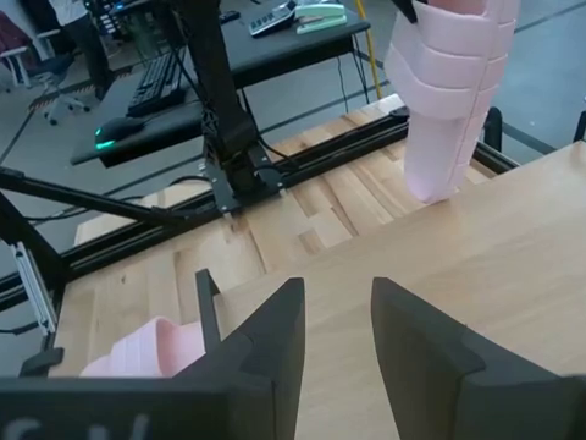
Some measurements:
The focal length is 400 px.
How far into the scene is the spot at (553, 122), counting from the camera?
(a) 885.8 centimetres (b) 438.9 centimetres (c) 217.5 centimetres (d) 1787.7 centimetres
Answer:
c
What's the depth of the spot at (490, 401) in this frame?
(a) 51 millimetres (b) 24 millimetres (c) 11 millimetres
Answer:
a
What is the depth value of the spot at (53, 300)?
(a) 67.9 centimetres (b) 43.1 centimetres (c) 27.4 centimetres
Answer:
a
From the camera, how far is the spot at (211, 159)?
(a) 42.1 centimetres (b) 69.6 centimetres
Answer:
b
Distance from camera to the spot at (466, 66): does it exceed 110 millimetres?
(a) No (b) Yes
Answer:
b
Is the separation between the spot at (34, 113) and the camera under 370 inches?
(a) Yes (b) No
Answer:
a
